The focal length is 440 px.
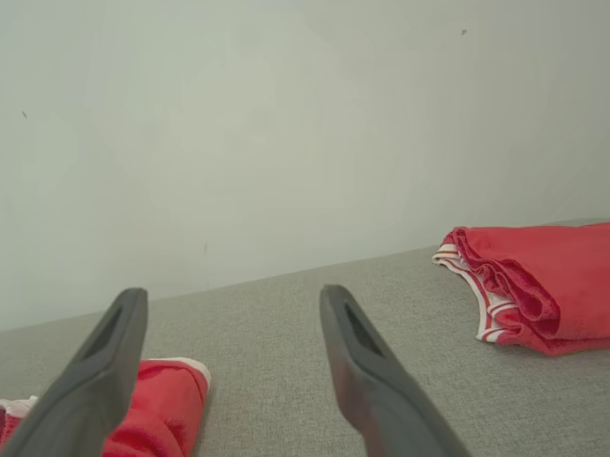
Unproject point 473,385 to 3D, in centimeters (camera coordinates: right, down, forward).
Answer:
(10.4, 9.8, 28.0)

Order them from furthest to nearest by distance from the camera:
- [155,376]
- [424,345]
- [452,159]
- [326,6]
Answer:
[452,159], [326,6], [424,345], [155,376]

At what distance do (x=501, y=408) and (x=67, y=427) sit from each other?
258 millimetres

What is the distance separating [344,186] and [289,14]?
0.753 ft

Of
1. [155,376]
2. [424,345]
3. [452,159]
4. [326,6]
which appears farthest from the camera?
[452,159]

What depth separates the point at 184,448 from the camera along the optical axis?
0.241 meters

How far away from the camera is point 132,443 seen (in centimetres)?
21.2

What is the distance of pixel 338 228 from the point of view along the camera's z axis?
63.7 centimetres

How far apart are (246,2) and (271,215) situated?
0.274 metres

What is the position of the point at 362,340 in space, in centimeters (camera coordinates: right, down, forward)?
(1.2, 2.4, 9.4)

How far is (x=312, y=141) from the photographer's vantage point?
23.52 inches

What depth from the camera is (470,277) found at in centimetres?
39.8

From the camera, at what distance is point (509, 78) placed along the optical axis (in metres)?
0.588

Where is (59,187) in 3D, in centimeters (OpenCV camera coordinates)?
(-35.7, -6.1, 59.3)

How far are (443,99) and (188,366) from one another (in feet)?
1.559

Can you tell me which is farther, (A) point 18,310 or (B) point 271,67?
(A) point 18,310

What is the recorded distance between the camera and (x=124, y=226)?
61.9cm

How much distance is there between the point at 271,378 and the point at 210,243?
0.356m

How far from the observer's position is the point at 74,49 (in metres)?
0.540

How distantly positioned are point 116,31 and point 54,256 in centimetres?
34.2

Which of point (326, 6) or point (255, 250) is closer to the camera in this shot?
point (326, 6)

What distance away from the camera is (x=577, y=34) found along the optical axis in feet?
1.892

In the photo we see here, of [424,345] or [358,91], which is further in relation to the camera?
[358,91]
